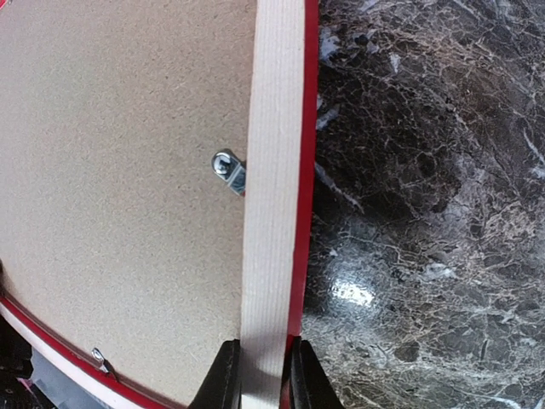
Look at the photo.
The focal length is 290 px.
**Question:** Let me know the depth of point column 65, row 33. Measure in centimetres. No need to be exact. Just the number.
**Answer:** 13

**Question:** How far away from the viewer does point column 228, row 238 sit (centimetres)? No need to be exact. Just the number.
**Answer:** 12

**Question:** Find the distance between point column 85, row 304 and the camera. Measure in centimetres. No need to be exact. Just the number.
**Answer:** 16

